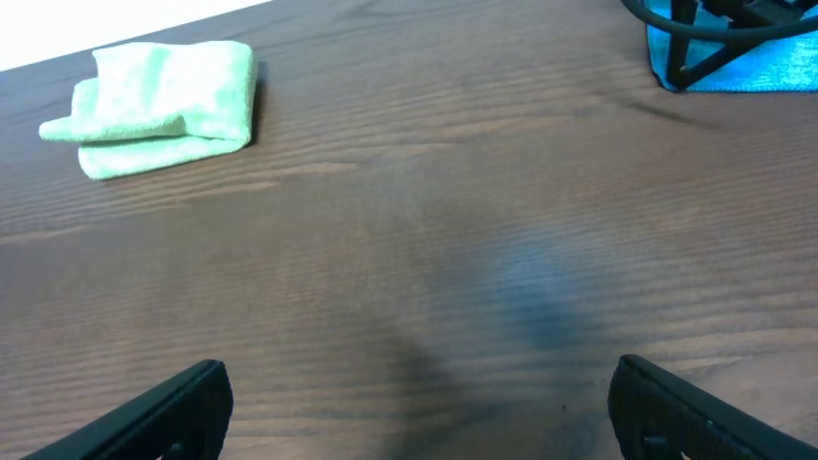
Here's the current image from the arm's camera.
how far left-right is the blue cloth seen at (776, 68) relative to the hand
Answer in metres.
For the blue cloth: 0.248m to the right.
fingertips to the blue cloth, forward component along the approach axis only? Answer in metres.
Roughly 0.229m ahead of the tips.
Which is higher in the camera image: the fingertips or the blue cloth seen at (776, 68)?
The blue cloth seen at (776, 68) is higher in the camera image.
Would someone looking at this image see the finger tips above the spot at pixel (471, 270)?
No.
